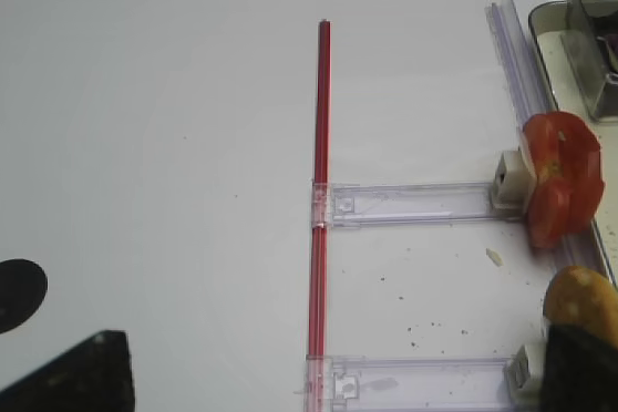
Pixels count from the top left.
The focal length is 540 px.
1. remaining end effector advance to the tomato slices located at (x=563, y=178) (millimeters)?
228 mm ahead.
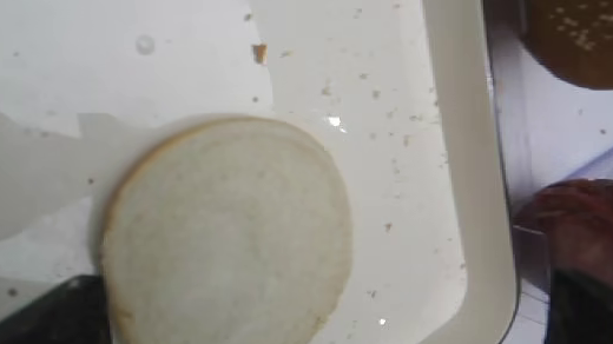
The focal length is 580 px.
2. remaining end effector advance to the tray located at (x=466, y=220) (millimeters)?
145 mm ahead.
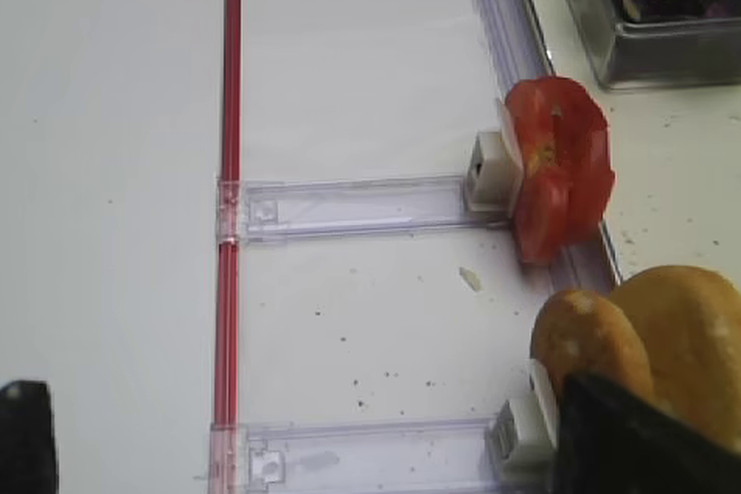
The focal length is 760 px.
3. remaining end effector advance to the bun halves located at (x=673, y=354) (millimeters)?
126 mm ahead.
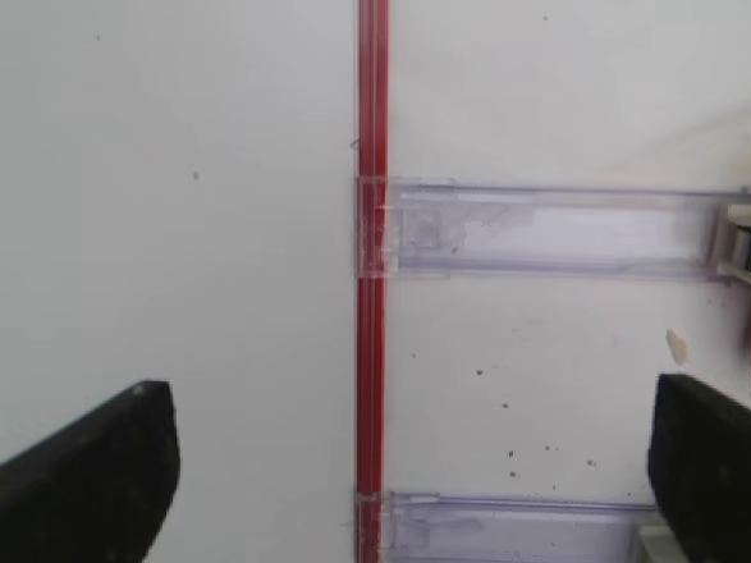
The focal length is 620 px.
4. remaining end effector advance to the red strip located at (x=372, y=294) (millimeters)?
125 mm ahead.
